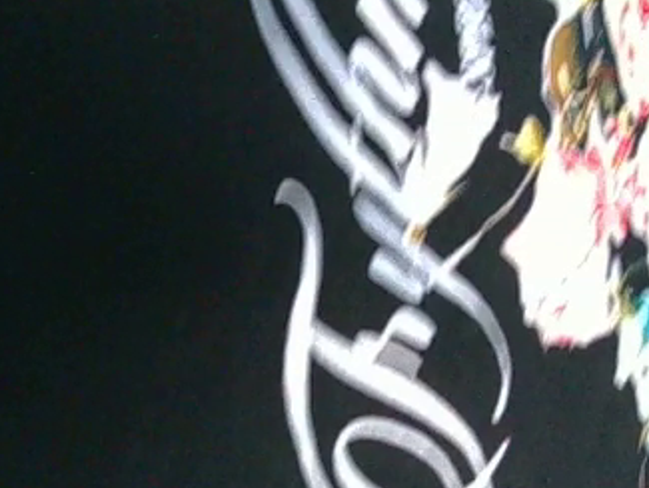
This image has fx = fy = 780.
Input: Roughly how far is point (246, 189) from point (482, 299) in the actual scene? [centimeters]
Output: Close to 7 centimeters.
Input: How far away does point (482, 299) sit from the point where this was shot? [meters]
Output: It's 0.17 meters away.
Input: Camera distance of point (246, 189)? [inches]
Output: About 5 inches.
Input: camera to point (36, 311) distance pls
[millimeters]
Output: Close to 100 millimeters.
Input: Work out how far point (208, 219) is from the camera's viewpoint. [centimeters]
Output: 12 centimeters.
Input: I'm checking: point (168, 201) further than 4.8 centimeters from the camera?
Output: yes
